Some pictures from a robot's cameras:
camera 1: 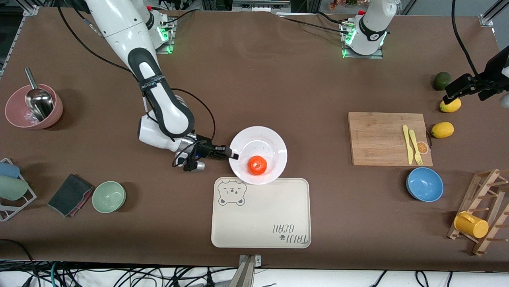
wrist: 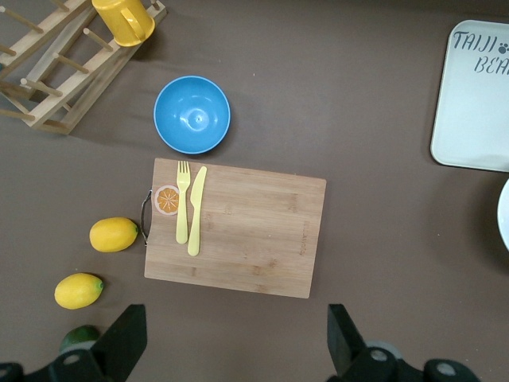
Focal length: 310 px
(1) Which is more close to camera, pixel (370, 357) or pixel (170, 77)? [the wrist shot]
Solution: Pixel (370, 357).
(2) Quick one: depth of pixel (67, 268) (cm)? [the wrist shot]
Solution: 62.1 centimeters.
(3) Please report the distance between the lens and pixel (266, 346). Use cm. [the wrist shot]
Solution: 63.0 centimeters.
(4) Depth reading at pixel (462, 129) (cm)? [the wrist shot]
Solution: 58.2 centimeters.
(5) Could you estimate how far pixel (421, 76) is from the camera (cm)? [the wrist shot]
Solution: 57.7 centimeters.
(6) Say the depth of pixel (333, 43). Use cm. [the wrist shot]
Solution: 57.3 centimeters.
